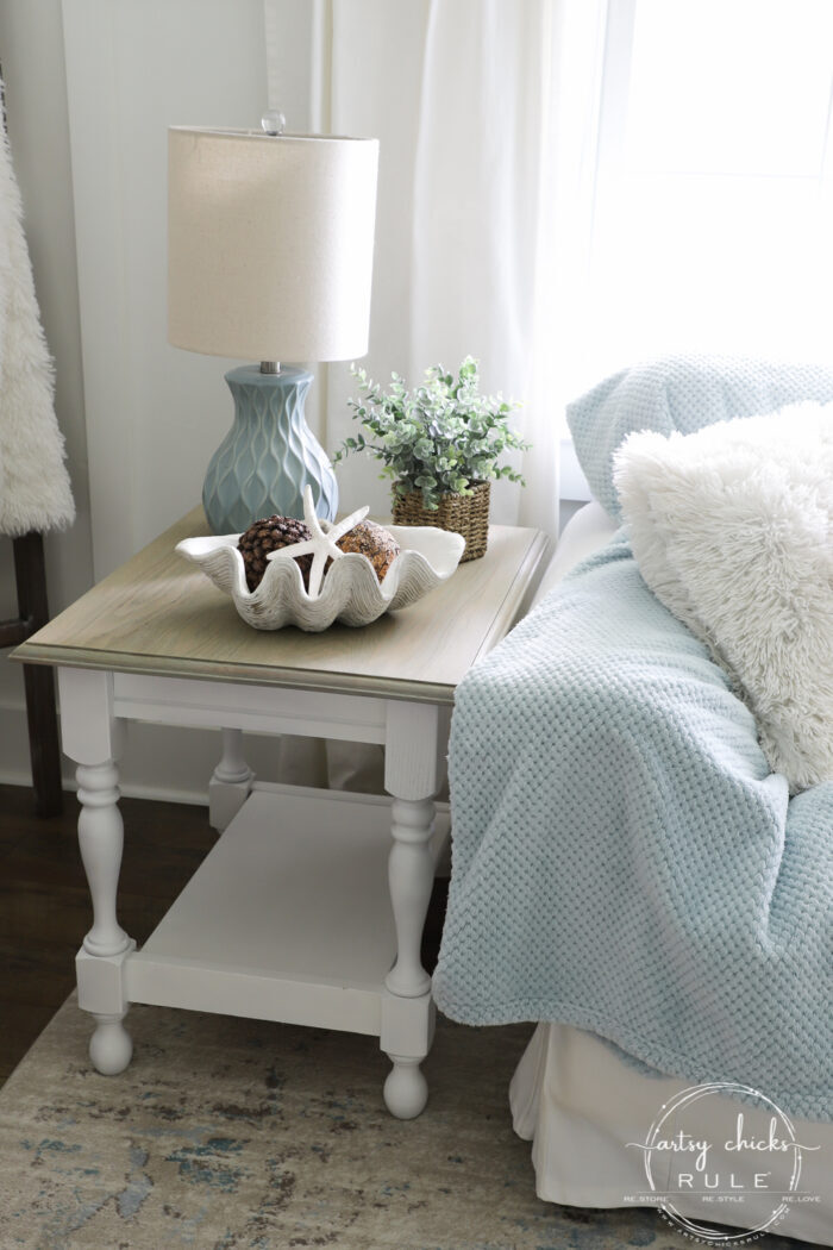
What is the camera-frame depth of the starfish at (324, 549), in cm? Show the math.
Edges: (366, 505), (309, 597)
Actual size across the view ~ 12.6 cm
Apparent size = sqrt((366 - 309)**2 + (597 - 505)**2) = 108 px
Focal length ~ 1230 px
Distance from the camera = focal length * actual size / apparent size = 1230 * 12.6 / 108 = 143.5 cm
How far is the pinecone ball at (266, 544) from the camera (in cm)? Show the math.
Edges: (255, 522), (255, 589)
Actual size across the view ~ 8.0 cm
Apparent size = 589 - 522 = 67 px
Distance from the camera = focal length * actual size / apparent size = 1230 * 8.0 / 67 = 146.9 cm
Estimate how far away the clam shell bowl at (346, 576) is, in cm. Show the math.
Edges: (177, 552), (461, 538)
Actual size across the view ~ 32.8 cm
Apparent size = sqrt((461 - 177)**2 + (552 - 538)**2) = 284 px
Distance from the camera = focal length * actual size / apparent size = 1230 * 32.8 / 284 = 142.1 cm
